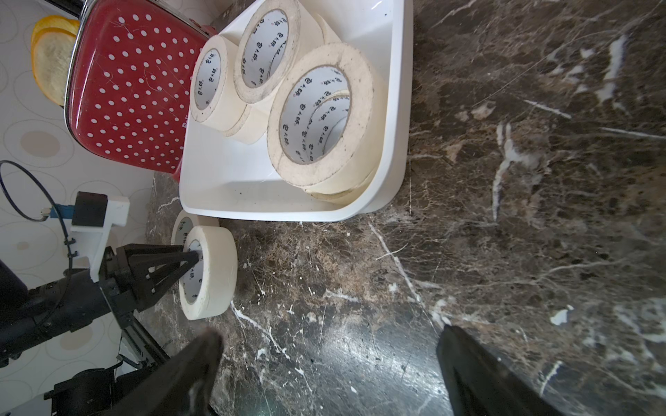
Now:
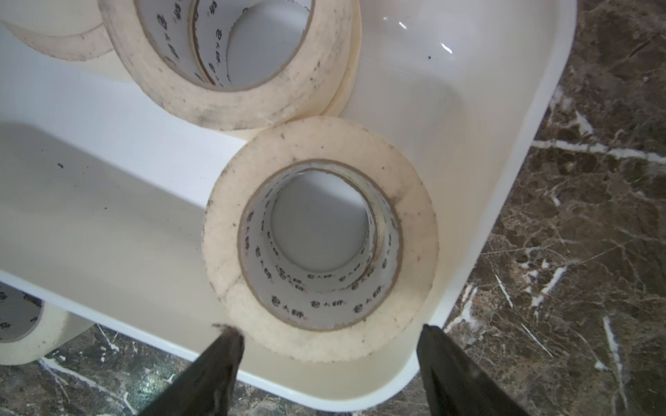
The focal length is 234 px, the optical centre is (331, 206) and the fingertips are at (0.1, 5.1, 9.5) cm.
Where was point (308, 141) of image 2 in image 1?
[296, 72]
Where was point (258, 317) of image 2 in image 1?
[292, 169]
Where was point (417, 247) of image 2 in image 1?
[356, 75]
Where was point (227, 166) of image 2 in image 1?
[271, 109]
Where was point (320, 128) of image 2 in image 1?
[300, 63]
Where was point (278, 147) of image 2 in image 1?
[286, 84]
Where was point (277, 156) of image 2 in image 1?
[287, 88]
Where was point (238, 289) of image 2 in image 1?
[282, 160]
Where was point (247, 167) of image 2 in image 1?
[278, 102]
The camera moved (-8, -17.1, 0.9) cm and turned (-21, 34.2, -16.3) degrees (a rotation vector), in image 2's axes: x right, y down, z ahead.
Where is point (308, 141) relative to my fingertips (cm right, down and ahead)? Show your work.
Same point in image 1: (296, 72)
Lens distortion: small
Corrected for the turn = (296, 72) rotated by (21, -34.2, 16.3) degrees = (154, -211)
Shift in y = -211 − 141 = -352 px
Pixels from centre = -211 − 206 = -417 px
Depth = (focal length × move down − pixels from centre × move ahead) ÷ shift = (234 × (-17.1) − (-417) × 0.9) ÷ (-352) = (-4001.4 − (-375.3)) ÷ (-352) = -3626.1 ÷ (-352) = 10.3 cm
Right of the camera ≈ -1.0 cm
Down from the camera ≈ -2.7 cm
Offset = (right, down, depth) − fingertips = (-1.0, -2.7, 10.3) − (0.1, 5.1, 9.5) = (-1.1, -7.8, 0.8) cm
Would closing now pinch that exact spot? no
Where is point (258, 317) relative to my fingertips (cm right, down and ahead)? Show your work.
Same point in image 1: (292, 169)
Lens distortion: small
Corrected for the turn = (292, 169) rotated by (21, -34.2, 16.3) degrees = (120, -11)
Shift in y = -11 − 317 = -328 px
Pixels from centre = -11 − 206 = -217 px
Depth = (focal length × move down − pixels from centre × move ahead) ÷ shift = (234 × (-17.1) − (-217) × 0.9) ÷ (-328) = (-4001.4 − (-195.3)) ÷ (-328) = -3806.1 ÷ (-328) = 11.6 cm
Right of the camera ≈ -3.6 cm
Down from the camera ≈ 5.1 cm
Offset = (right, down, depth) − fingertips = (-3.6, 5.1, 11.6) − (0.1, 5.1, 9.5) = (-3.7, 0.0, 2.1) cm
Would closing now pinch that exact spot? no
